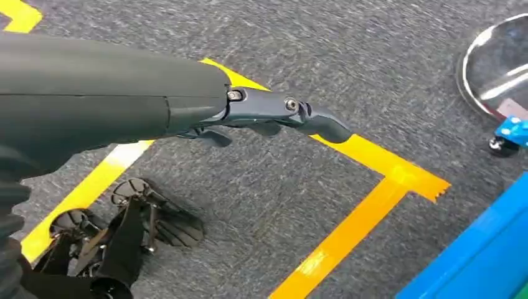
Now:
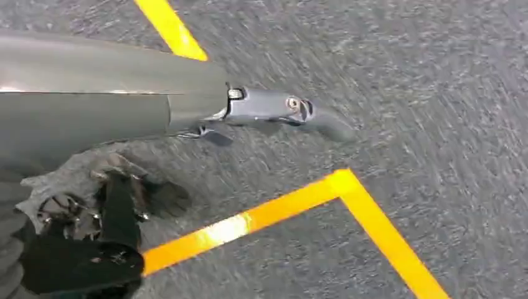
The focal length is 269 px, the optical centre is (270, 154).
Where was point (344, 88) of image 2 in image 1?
[390, 144]
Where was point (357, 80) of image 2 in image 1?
[405, 137]
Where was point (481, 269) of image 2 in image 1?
out of view
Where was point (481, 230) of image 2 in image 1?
out of view
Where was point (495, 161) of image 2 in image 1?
out of view
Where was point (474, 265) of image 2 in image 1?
out of view
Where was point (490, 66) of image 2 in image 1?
out of view
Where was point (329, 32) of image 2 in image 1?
[382, 83]
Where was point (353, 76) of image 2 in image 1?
[402, 132]
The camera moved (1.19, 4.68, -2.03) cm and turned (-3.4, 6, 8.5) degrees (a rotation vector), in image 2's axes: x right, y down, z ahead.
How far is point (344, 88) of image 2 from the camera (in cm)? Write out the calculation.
Match in image 1: (390, 144)
Lens distortion: small
Corrected for the turn = (390, 144) rotated by (3.4, -6, -8.5) degrees = (354, 114)
Shift in y = 114 − 88 = 26 px
Pixels from centre = 114 − 154 = -40 px
Depth = (focal length × move down − pixels from centre × move ahead) / shift = (269 × 4.68 − (-40) × (-2.03)) / 26 = (1258.92 − 81.2) / 26 = 1177.72 / 26 = 45.3 cm
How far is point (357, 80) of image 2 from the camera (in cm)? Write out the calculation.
Match in image 1: (405, 137)
Lens distortion: small
Corrected for the turn = (405, 137) rotated by (3.4, -6, -8.5) degrees = (367, 105)
Shift in y = 105 − 80 = 25 px
Pixels from centre = 105 − 154 = -49 px
Depth = (focal length × move down − pixels from centre × move ahead) / shift = (269 × 4.68 − (-49) × (-2.03)) / 25 = (1258.92 − 99.47) / 25 = 1159.45 / 25 = 46.4 cm
